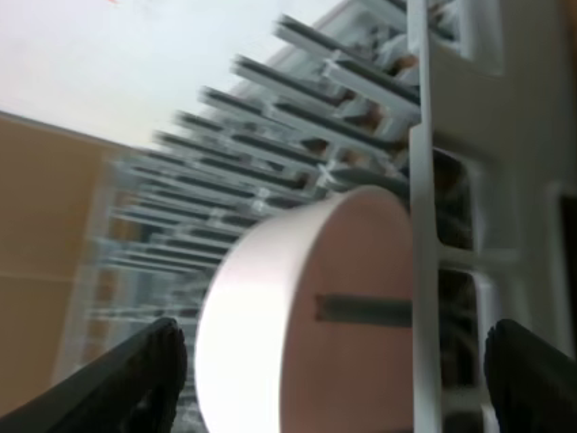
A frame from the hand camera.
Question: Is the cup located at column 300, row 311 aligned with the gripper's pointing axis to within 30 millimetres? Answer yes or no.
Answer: yes

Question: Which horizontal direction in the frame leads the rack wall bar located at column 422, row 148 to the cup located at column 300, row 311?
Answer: left

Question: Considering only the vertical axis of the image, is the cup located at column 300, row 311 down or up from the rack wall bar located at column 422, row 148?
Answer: down

